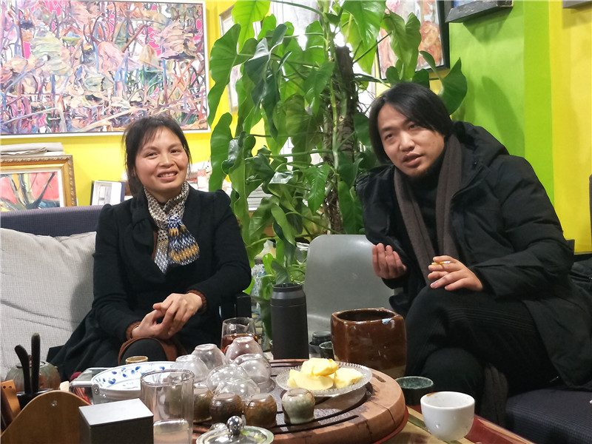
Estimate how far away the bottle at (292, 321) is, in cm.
88.0
